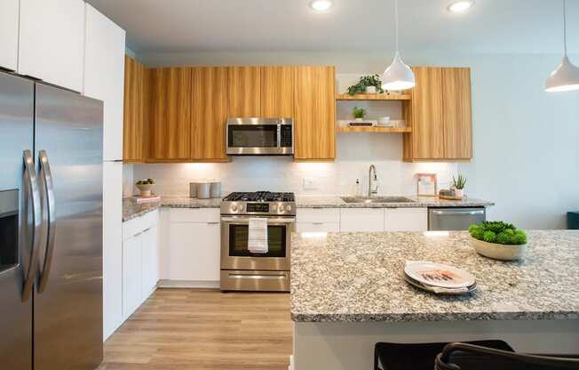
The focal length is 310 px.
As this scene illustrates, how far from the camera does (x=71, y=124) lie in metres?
1.68

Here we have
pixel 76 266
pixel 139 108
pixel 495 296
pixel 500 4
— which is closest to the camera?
pixel 495 296

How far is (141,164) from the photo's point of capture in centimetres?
376

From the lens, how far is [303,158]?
3.48 meters

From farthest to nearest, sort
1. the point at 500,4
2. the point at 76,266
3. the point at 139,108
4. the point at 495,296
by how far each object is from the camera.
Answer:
the point at 139,108 → the point at 500,4 → the point at 76,266 → the point at 495,296

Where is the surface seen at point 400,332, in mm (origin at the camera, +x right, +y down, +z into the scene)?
(407, 536, 1138)

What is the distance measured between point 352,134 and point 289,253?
164cm

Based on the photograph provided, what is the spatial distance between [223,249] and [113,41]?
200 cm

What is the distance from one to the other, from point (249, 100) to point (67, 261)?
92.4 inches

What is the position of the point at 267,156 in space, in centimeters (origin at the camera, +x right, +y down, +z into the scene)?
(-26, -34, 370)

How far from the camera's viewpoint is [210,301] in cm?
295

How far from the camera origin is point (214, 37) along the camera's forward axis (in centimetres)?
333

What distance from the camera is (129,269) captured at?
253cm

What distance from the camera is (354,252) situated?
155 centimetres

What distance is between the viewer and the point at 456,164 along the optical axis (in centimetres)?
380

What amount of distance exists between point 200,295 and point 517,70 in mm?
4474

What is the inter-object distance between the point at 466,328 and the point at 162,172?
138 inches

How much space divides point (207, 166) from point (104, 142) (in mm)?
1697

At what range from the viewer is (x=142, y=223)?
276cm

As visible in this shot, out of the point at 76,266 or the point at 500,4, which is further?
the point at 500,4

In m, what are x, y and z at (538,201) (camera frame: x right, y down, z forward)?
(3.06, 0.20, 3.83)

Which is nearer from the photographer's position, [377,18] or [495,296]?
[495,296]

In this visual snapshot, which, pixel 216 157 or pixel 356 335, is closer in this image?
pixel 356 335
